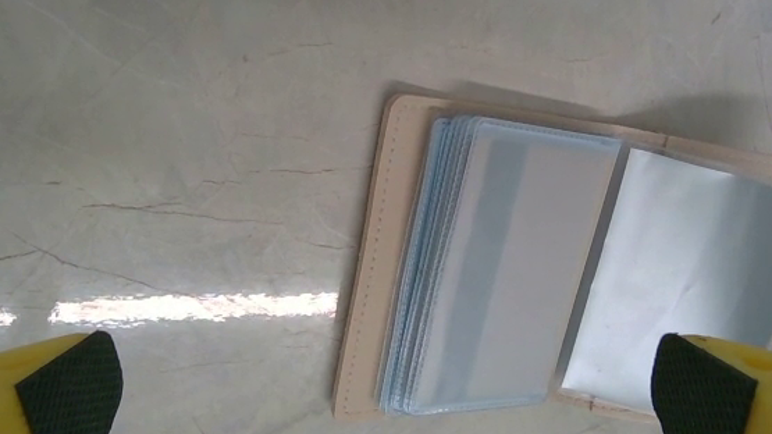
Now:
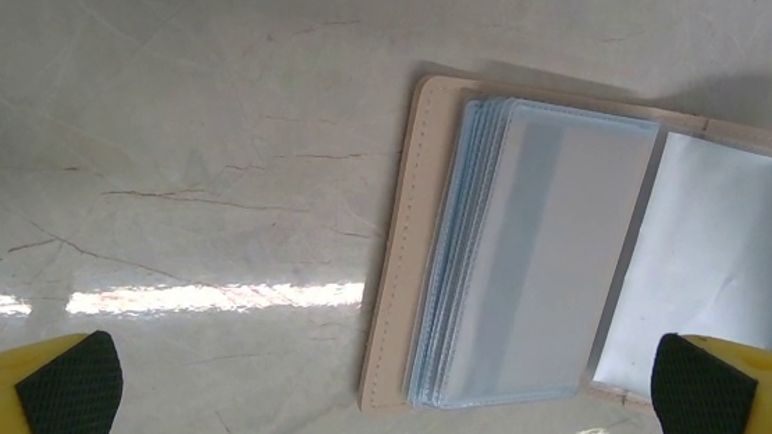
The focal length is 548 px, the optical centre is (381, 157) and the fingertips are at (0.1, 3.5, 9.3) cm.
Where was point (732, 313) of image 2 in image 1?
[691, 318]
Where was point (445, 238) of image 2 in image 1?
[415, 249]
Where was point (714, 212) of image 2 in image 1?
[673, 224]
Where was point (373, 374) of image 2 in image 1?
[346, 381]
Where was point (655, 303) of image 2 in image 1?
[620, 311]
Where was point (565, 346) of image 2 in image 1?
[533, 353]
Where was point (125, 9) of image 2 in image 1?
[107, 32]
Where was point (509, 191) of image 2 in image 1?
[476, 204]
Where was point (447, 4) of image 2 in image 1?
[415, 27]
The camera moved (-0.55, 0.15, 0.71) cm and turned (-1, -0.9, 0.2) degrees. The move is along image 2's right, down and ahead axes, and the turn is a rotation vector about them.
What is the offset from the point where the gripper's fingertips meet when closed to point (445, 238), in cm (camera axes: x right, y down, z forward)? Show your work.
In image 1: (415, 249)
Lens distortion: small
Without the rotation = (415, 249) rotated by (1, 0.9, -0.2) degrees = (424, 239)
Shift in x = 424 - 445 = -21 px
Pixels from centre = 424 - 381 = 43 px
Depth = (focal length * move right - pixels from centre * move ahead) / shift = (548 * (-0.55) - 43 * 0.71) / (-21) = (-301.4 - 30.53) / (-21) = -331.93 / (-21) = 15.8 cm
Right of the camera = (x - centre x) * depth / focal length = (445 - 381) * 15.8 / 548 = 1.8 cm
Down from the camera = (y - centre y) * depth / focal length = (238 - 157) * 15.8 / 548 = 2.3 cm
Offset = (right, down, depth) - fingertips = (1.8, 2.3, 15.8) - (0.1, 3.5, 9.3) = (1.7, -1.2, 6.5) cm
Between the fingers? no
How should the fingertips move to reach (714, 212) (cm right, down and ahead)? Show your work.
In image 1: (673, 224)
Lens distortion: small
Without the rotation = (673, 224) rotated by (1, 0.9, -0.2) degrees = (684, 214)
Shift in x = 684 - 714 = -30 px
Pixels from centre = 684 - 381 = 303 px
Depth = (focal length * move right - pixels from centre * move ahead) / shift = (548 * (-0.55) - 303 * 0.71) / (-30) = (-301.4 - 215.13) / (-30) = -516.53 / (-30) = 17.2 cm
Right of the camera ≈ 10.6 cm
Down from the camera ≈ 1.7 cm
Offset = (right, down, depth) - fingertips = (10.6, 1.7, 17.2) - (0.1, 3.5, 9.3) = (10.5, -1.8, 7.9) cm
Between the fingers? no
